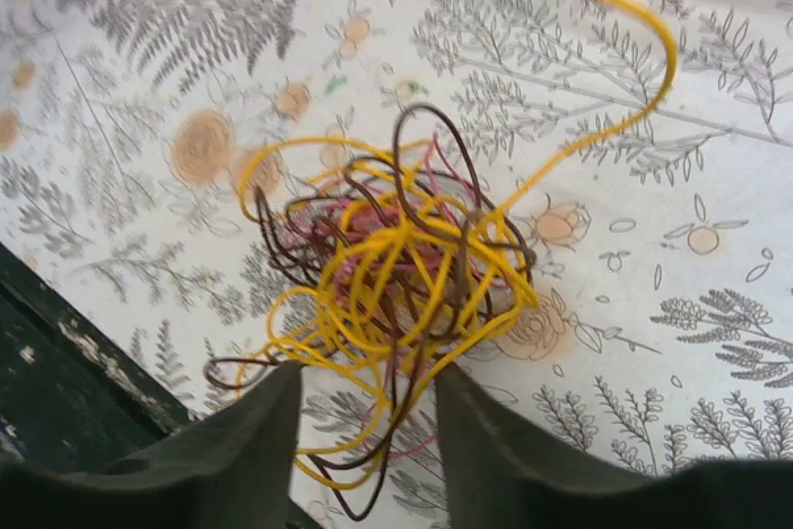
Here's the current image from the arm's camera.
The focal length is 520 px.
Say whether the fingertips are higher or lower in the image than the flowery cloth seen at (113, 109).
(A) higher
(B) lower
B
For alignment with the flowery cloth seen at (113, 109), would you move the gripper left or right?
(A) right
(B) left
B
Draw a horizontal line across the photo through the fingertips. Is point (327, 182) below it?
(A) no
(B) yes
A
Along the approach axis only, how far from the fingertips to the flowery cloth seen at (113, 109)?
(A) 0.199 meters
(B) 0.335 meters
A
